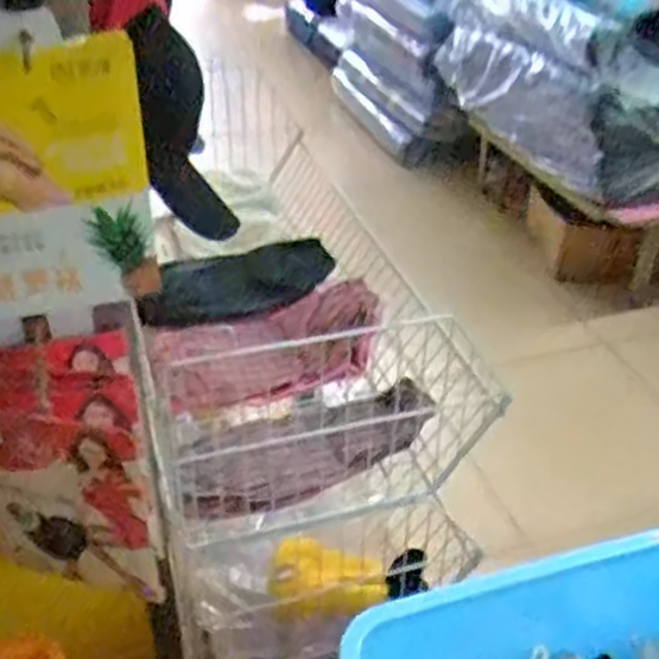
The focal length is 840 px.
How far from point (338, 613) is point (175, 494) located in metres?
0.368

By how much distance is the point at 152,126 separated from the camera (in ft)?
3.002

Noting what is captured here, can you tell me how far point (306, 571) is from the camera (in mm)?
1230

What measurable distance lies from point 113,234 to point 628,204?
1.810 metres

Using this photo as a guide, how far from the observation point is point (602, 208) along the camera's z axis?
247.9cm

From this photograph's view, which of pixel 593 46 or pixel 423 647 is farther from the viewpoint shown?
pixel 593 46

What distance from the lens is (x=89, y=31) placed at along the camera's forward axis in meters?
0.655

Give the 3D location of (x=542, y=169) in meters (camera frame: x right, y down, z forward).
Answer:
(0.680, -0.513, 2.679)

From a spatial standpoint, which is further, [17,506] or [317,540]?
[317,540]

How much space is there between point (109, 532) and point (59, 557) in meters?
0.066

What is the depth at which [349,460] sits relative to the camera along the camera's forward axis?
3.500 ft

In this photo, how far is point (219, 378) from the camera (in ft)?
3.877

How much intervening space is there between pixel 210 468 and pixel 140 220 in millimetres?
361

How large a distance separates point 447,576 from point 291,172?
28.92 inches

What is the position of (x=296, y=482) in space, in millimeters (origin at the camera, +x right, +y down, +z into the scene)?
(-42, 193, 1050)

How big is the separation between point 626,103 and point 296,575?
1501 millimetres

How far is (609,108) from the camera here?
211.9cm

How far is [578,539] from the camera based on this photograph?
2.359m

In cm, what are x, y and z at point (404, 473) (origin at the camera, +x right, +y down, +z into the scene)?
(10.4, 20.0, 116.2)

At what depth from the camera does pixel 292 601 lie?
120.9cm

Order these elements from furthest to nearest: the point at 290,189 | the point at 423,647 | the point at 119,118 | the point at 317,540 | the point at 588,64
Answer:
the point at 588,64
the point at 290,189
the point at 317,540
the point at 423,647
the point at 119,118

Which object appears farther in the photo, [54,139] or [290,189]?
[290,189]

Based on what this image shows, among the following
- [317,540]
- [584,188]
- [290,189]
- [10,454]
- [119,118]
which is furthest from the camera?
[584,188]
